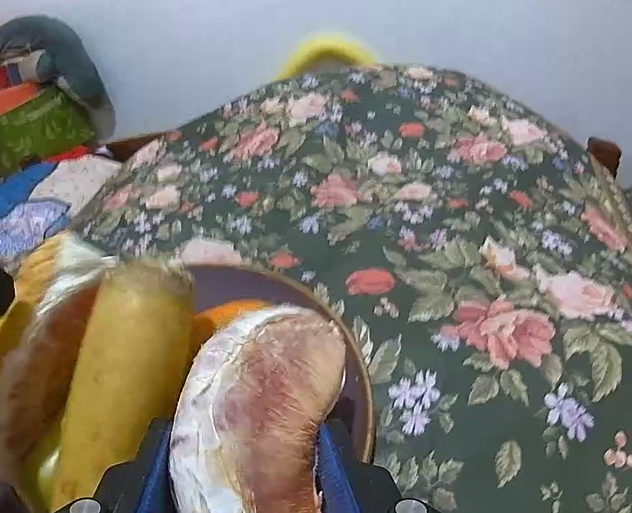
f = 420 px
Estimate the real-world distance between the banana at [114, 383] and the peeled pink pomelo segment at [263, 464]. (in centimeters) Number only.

4.9

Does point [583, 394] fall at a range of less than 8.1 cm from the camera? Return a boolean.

false

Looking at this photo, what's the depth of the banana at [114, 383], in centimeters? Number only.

10.6

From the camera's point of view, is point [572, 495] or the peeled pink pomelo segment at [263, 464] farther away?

point [572, 495]

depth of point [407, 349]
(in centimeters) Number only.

18.5

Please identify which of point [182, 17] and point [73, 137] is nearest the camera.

point [182, 17]

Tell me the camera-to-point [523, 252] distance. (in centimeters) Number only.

26.5

